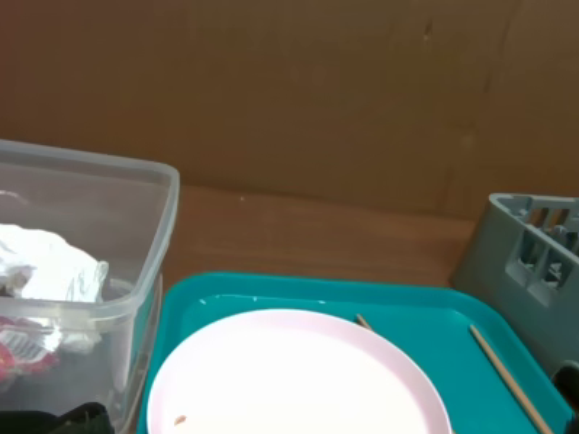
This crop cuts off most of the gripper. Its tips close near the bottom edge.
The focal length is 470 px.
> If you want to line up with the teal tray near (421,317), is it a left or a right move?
Right.
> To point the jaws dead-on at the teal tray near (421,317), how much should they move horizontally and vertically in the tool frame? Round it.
Move the gripper 7 centimeters to the right and 17 centimeters down.
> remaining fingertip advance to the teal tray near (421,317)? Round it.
Around 30 centimeters to go.
